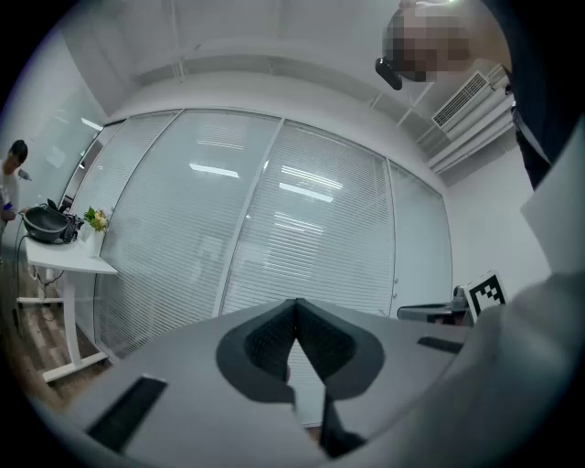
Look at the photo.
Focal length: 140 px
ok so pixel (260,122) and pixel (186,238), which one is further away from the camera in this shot pixel (260,122)
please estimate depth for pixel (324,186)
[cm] around 73.5 centimeters
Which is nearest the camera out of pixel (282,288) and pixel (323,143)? pixel (282,288)
